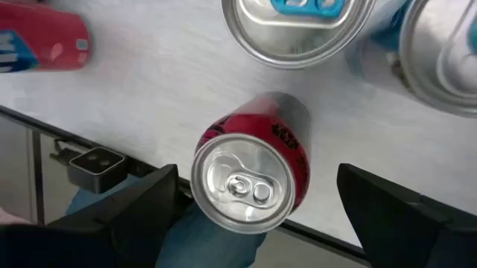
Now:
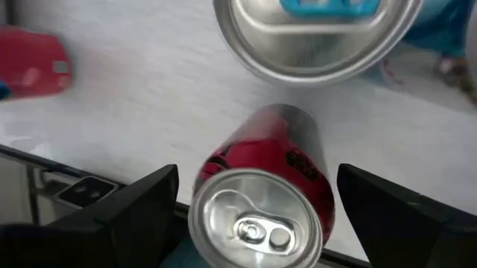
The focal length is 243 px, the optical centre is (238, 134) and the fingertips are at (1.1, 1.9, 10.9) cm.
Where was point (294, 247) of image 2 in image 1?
[272, 202]
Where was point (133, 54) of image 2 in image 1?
[149, 38]
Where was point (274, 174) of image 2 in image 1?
[260, 139]
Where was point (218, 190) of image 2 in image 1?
[215, 151]
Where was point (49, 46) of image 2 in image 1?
[74, 25]
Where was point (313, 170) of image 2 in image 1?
[293, 140]
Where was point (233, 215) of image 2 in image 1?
[226, 172]
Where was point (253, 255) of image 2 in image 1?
[239, 207]
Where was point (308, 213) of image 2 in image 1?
[286, 174]
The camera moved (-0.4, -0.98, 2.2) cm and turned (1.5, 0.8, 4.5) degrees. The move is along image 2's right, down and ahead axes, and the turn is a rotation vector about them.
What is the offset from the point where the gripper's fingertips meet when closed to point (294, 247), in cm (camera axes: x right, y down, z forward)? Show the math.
Match in image 1: (272, 202)
Lens distortion: small
Without the rotation = (272, 202) rotated by (-1.5, -0.8, -4.5) degrees = (274, 206)
Disparity in y = 206 − 247 = -41 px
Pixels from centre = 206 − 134 = 72 px
Depth = (focal length × move down − pixels from centre × move ahead) ÷ disparity = (243 × (-0.98) − 72 × 2.2) ÷ (-41) = (-238.14 − 158.4) ÷ (-41) = -396.54 ÷ (-41) = 9.7 cm
Right of the camera = (x − centre x) × depth ÷ focal length = (294 − 238) × 9.7 ÷ 243 = 2.2 cm
Down from the camera = (y − centre y) × depth ÷ focal length = (247 − 134) × 9.7 ÷ 243 = 4.5 cm
Offset = (right, down, depth) − fingertips = (2.2, 4.5, 9.7) − (1.1, 1.9, 10.9) = (1.1, 2.6, -1.2) cm
Between the fingers? no
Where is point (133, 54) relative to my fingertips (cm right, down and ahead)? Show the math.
Match in image 1: (149, 38)
Lens distortion: small
Without the rotation = (149, 38) rotated by (-1.5, -0.8, -4.5) degrees = (139, 52)
Disparity in x = 139 − 133 = 6 px, too small to triangulate
Depth ≈ 22.7 cm
Right of the camera = (x − centre x) × depth ÷ focal length = (133 − 238) × 22.7 ÷ 243 = -9.8 cm
Down from the camera = (y − centre y) × depth ÷ focal length = (54 − 134) × 22.7 ÷ 243 = -7.5 cm
Offset = (right, down, depth) − fingertips = (-9.8, -7.5, 22.7) − (1.1, 1.9, 10.9) = (-10.9, -9.4, 11.8) cm
Between the fingers? no
